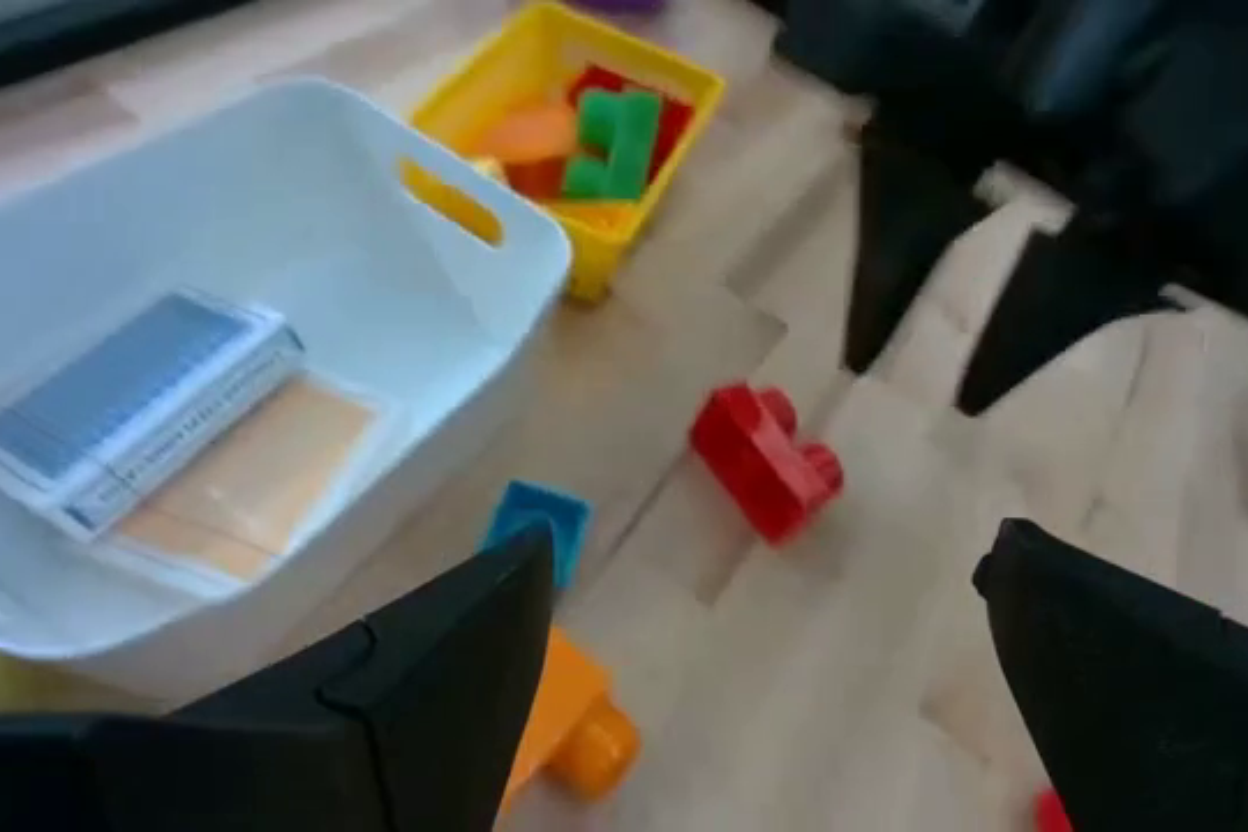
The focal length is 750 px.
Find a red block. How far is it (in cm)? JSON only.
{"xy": [780, 474], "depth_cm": 29.6}
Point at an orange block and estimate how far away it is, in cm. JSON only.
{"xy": [581, 738], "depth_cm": 22.9}
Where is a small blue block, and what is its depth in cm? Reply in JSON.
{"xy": [528, 500], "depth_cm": 27.5}
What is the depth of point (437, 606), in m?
0.078
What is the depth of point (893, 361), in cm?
39.3
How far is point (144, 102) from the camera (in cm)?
36.3
